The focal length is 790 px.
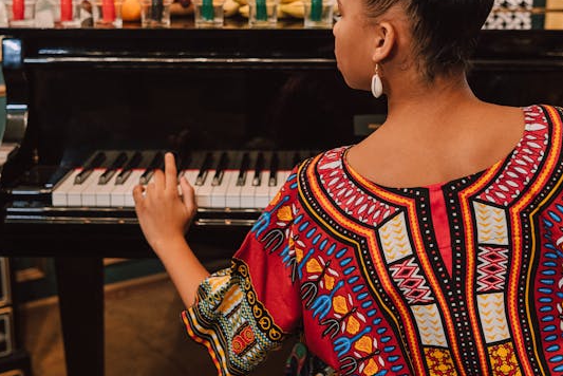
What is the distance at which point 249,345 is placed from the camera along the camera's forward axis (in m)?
1.02

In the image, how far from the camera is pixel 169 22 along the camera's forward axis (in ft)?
5.63

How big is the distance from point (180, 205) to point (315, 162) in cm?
40

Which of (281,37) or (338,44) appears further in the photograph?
(281,37)

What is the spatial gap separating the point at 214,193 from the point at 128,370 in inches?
50.2

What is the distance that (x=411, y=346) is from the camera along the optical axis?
3.06 feet

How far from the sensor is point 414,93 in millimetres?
971

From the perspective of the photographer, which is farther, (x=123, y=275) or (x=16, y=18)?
(x=123, y=275)

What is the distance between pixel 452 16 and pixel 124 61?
2.79 ft

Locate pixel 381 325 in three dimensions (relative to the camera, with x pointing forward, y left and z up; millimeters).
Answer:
(931, -116, -158)

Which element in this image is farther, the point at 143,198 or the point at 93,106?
the point at 93,106

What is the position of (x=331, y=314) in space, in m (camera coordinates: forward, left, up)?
(0.95, -0.06, -0.15)

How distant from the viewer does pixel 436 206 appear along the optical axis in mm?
898

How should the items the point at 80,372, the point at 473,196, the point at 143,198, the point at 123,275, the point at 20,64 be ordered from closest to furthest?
1. the point at 473,196
2. the point at 143,198
3. the point at 20,64
4. the point at 80,372
5. the point at 123,275

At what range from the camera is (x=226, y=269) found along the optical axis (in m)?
1.07

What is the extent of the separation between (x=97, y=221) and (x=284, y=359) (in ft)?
4.32

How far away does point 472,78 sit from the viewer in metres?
1.63

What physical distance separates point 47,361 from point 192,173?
4.23ft

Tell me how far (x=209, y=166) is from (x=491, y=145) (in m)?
0.79

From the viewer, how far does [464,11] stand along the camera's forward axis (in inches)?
36.4

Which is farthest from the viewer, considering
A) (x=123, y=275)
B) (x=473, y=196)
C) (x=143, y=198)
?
(x=123, y=275)

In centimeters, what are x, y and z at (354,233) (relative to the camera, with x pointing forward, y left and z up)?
(91, -8, -5)

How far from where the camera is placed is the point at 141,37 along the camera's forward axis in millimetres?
1580
